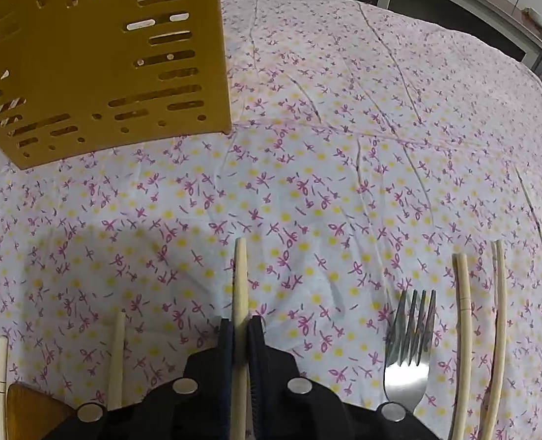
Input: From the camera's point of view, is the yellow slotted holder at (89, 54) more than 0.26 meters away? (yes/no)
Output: No.
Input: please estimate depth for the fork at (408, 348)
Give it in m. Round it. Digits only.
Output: 0.12
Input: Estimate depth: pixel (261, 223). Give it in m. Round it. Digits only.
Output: 0.14
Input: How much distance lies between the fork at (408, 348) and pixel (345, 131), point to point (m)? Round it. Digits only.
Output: 0.12
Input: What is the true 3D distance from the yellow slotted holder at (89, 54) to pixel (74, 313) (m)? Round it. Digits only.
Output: 0.12
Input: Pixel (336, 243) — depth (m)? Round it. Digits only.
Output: 0.14
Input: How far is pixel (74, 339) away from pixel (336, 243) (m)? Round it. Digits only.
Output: 0.13
